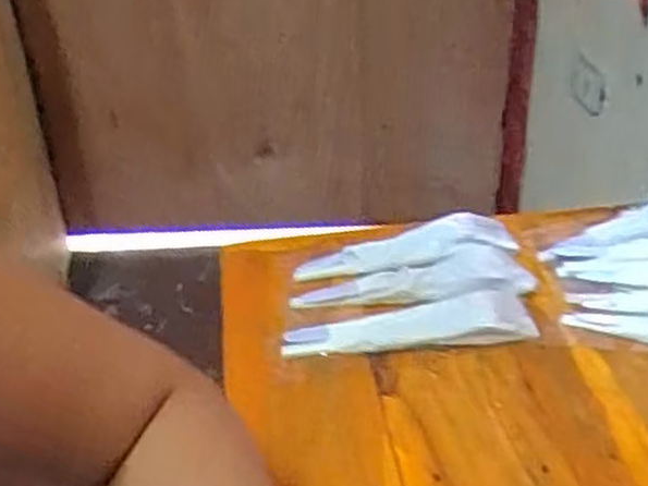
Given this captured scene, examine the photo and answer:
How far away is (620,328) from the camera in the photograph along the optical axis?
0.483 metres

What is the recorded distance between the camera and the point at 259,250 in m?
0.573

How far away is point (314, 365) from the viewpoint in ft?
1.556

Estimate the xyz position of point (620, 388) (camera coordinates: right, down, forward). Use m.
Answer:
(0.166, 0.082, 0.448)

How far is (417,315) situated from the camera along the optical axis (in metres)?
0.488

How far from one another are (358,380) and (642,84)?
0.936 meters

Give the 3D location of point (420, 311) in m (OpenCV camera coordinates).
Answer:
(0.060, 0.042, 0.489)

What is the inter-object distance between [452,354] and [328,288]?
9.9 centimetres

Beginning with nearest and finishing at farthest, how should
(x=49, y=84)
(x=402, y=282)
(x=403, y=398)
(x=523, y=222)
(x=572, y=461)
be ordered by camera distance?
(x=572, y=461) < (x=403, y=398) < (x=402, y=282) < (x=523, y=222) < (x=49, y=84)

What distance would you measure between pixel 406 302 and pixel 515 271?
0.078 meters

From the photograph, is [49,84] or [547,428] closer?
[547,428]

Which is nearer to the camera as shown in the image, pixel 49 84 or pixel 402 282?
pixel 402 282

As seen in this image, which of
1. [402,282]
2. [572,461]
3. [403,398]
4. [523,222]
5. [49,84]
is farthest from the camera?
[49,84]

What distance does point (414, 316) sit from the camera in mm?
488

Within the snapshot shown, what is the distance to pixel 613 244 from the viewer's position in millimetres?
544

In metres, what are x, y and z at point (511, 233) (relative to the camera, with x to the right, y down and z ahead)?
(0.135, -0.007, 0.576)

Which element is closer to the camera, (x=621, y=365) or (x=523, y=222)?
(x=621, y=365)

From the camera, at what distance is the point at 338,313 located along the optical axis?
0.505 m

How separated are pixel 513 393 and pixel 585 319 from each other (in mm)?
81

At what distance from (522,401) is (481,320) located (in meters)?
0.055

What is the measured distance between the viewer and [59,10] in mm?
1532

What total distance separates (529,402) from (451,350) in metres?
0.055

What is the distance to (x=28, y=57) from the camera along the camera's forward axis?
1548mm
